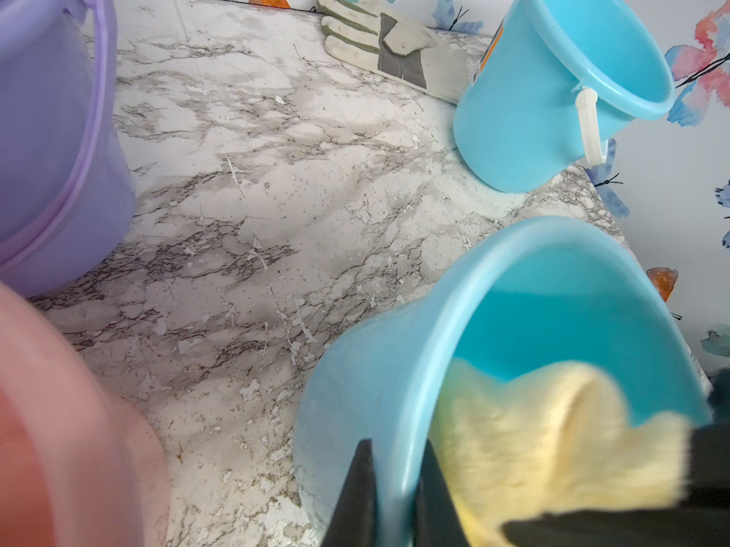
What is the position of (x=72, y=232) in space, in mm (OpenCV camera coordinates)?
(-173, -23, 196)

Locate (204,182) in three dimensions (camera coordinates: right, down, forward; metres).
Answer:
(-0.155, -0.083, 0.313)

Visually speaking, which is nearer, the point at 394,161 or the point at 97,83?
the point at 97,83

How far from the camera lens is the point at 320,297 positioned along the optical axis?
1.006ft

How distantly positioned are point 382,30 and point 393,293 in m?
0.406

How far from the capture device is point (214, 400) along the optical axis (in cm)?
25.0

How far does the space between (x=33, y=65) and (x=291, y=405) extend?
0.772 ft

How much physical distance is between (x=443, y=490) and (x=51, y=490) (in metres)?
0.093

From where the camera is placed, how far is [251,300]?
0.938ft

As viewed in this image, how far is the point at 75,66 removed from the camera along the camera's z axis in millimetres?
156

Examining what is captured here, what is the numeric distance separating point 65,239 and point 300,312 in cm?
16.2

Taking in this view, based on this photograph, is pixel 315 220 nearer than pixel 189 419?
No

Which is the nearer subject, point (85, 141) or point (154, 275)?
point (85, 141)

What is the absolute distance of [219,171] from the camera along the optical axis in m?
0.322

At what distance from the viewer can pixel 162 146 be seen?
0.314 m

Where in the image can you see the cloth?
(561, 436)

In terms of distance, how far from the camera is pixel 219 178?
32.0 centimetres

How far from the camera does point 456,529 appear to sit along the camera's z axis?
0.063m
